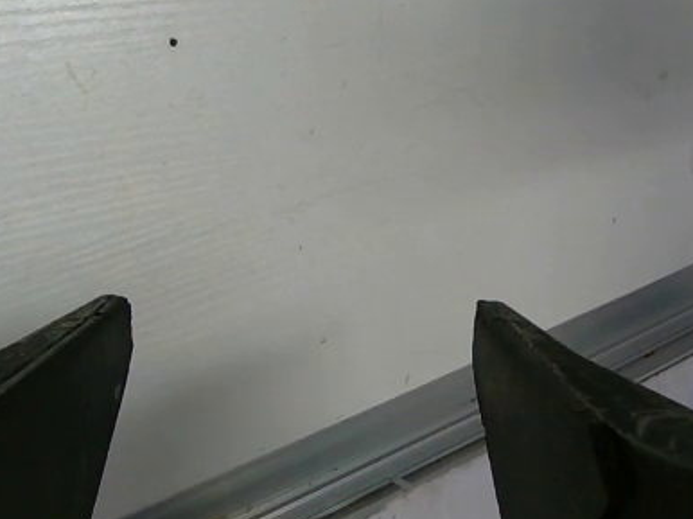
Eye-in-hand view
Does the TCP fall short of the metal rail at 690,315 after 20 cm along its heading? no
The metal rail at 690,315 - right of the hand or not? yes
